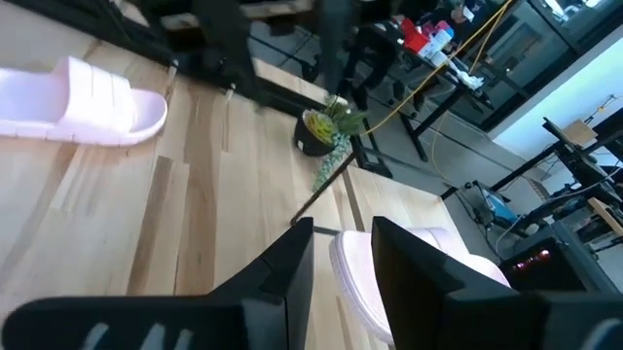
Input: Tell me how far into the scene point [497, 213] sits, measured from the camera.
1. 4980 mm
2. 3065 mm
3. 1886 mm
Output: 2
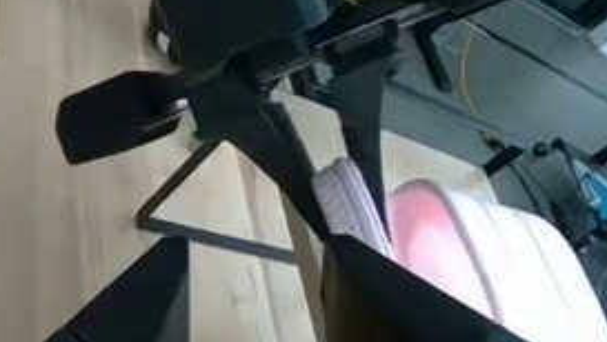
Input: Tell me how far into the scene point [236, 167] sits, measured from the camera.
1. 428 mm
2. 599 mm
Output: 2
